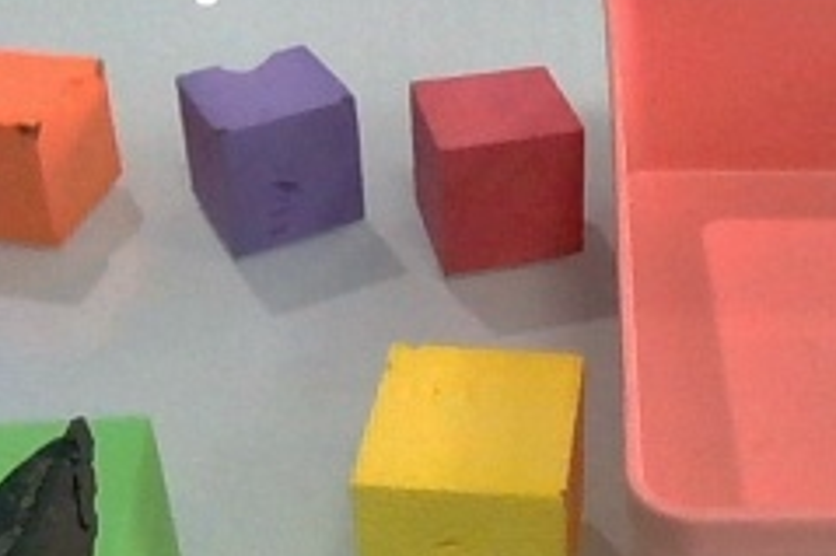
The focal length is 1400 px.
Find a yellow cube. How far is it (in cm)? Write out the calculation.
Position in the image: (473, 449)
Edges: (351, 489), (578, 502)
Size in the image = sqrt((578 - 351)**2 + (502 - 489)**2) = 227 px
Real size ~ 6.2 cm
Distance from the camera = focal length * real size / size in the image = 1400 * 6.2 / 227 = 38.2 cm
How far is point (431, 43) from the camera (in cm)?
76.1
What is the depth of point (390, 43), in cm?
76.3
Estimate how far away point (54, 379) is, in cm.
51.9
